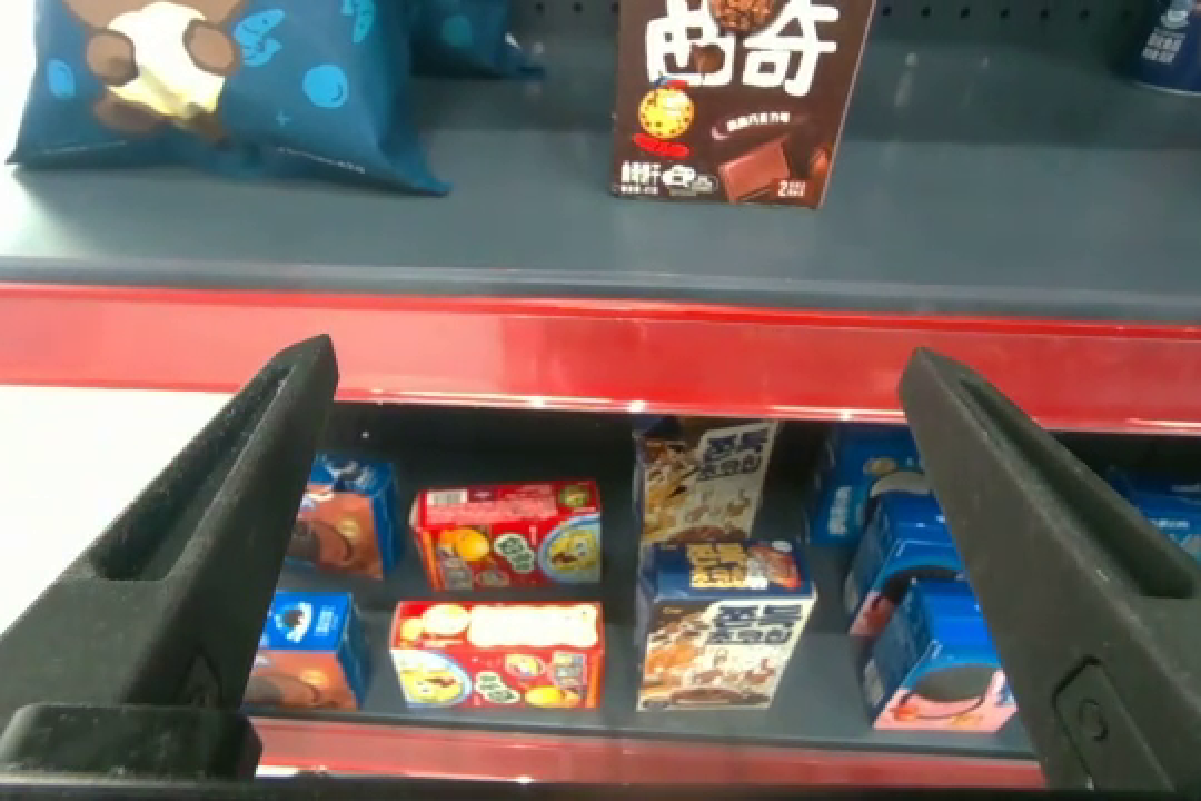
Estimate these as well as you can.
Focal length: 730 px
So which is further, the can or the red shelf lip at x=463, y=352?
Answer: can
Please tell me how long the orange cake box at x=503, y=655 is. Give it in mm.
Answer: 153
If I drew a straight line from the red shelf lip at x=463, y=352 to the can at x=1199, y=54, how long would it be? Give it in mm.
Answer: 435
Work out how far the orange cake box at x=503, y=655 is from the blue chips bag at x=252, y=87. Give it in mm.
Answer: 396
